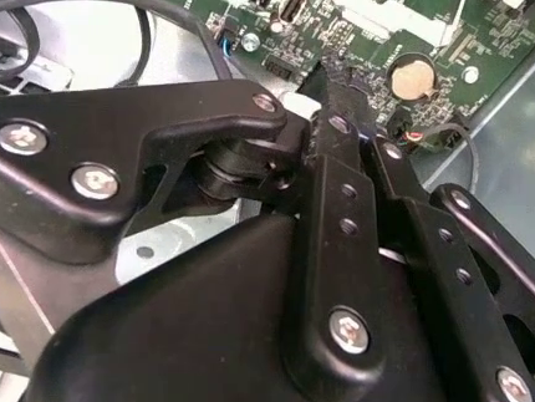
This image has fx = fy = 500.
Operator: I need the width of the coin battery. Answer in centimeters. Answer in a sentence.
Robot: That'd be about 2.2cm.
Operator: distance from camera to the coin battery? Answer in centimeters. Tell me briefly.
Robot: Depth: 21.9cm.
